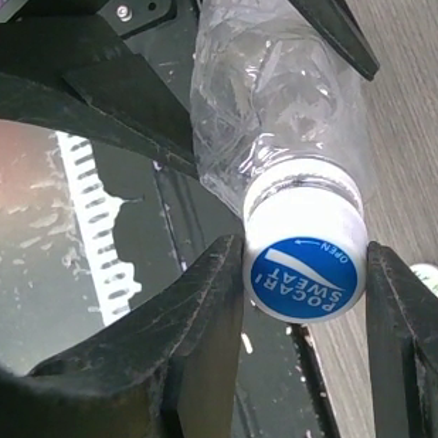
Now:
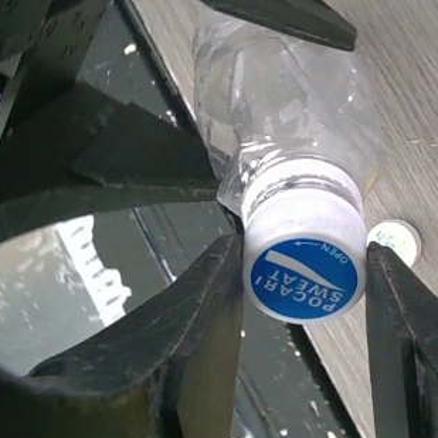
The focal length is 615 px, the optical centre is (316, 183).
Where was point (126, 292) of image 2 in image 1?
[136, 288]
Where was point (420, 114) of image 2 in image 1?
out of view
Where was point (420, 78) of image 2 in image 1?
out of view
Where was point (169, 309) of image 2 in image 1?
on the gripper
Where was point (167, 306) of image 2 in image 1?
on the gripper
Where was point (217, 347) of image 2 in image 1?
on the gripper
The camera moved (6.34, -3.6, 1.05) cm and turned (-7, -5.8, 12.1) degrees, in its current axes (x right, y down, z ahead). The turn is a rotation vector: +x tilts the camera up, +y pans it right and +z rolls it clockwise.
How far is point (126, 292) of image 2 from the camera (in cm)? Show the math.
In image 1: (136, 288)
Lens distortion: small
Corrected for the turn = (136, 288) rotated by (7, 5.8, -12.1) degrees = (221, 238)
Parallax in x = 221 − 126 = 95 px
Pixels from centre = 221 − 316 = -95 px
Depth = (focal length × move right − pixels from centre × move ahead) / parallax = (615 × 6.34 − (-95) × 1.05) / 95 = (3899.1 − (-99.75)) / 95 = 3998.85 / 95 = 42.1 cm
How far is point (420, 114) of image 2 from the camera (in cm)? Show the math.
In image 1: out of view, so can't triangulate
Depth ≈ 34.1 cm
